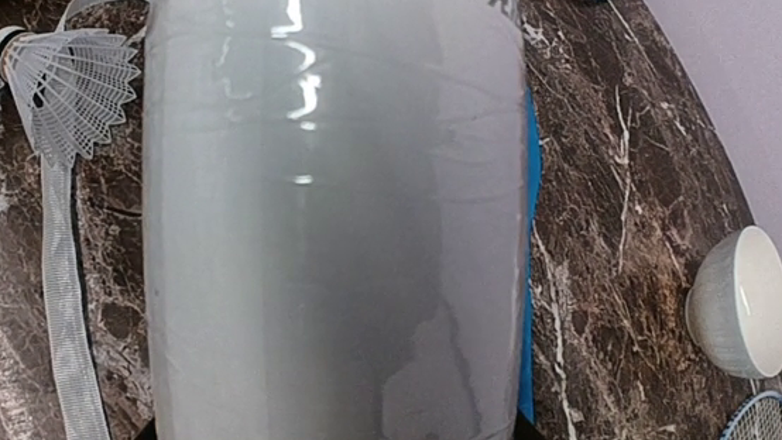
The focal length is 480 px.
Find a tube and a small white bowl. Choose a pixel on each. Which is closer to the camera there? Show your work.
Tube: at (336, 109), depth ≈ 5.1 cm
Small white bowl: at (737, 303), depth ≈ 23.4 cm
Comparison: 5.1 < 23.4
Closer: tube
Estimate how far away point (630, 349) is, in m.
0.271
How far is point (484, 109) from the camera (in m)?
0.056
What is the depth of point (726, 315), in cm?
24.1
